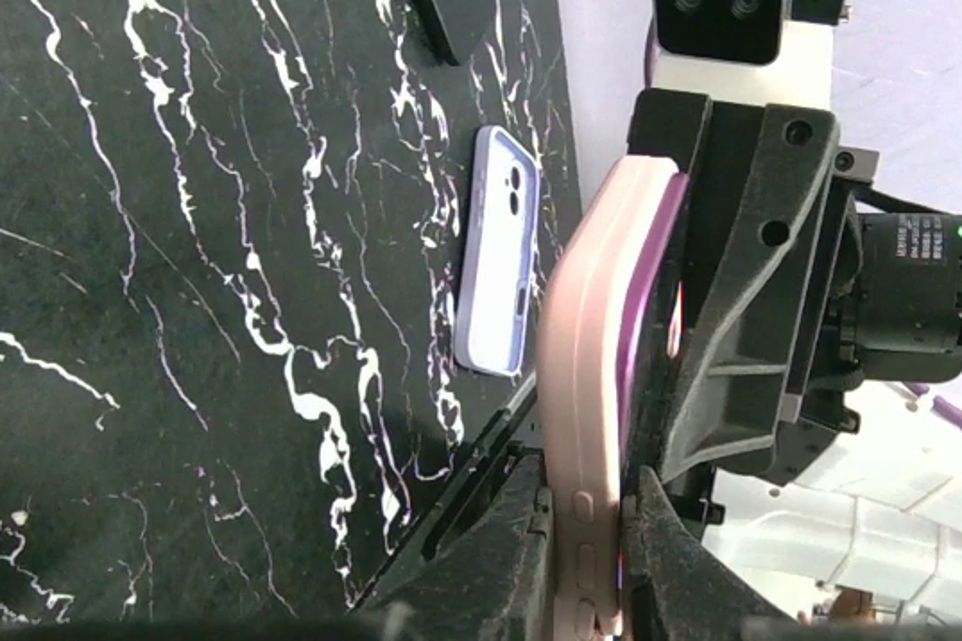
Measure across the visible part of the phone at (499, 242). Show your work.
True size ≈ 15.5 cm
Endpoints: (486, 371), (511, 136)
Size in pixels = √((511 − 486)² + (371 − 136)²) = 236 px
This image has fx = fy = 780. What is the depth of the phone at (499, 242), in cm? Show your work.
Depth = focal length × true size ÷ size in pixels = 780 × 15.5 ÷ 236 = 51.2 cm
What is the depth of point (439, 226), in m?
0.440
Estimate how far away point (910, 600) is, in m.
0.456
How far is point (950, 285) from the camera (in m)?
0.296
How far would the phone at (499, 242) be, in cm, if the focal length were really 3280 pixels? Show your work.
Depth = focal length × true size ÷ size in pixels = 3280 × 15.5 ÷ 236 = 215.4 cm
